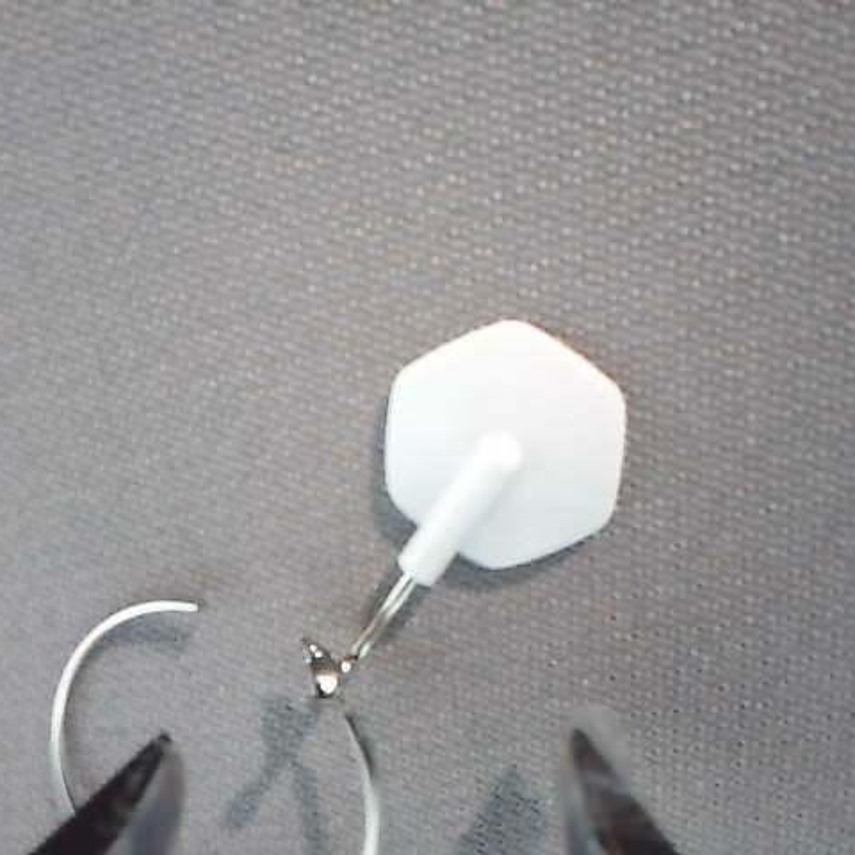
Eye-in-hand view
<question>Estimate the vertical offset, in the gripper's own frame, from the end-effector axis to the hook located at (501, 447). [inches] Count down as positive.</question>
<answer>-1</answer>
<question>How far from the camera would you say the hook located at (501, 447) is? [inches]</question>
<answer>4</answer>
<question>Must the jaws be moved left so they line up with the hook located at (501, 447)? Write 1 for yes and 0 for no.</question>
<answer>0</answer>
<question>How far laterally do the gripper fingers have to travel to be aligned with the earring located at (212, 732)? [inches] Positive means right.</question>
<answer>-1</answer>
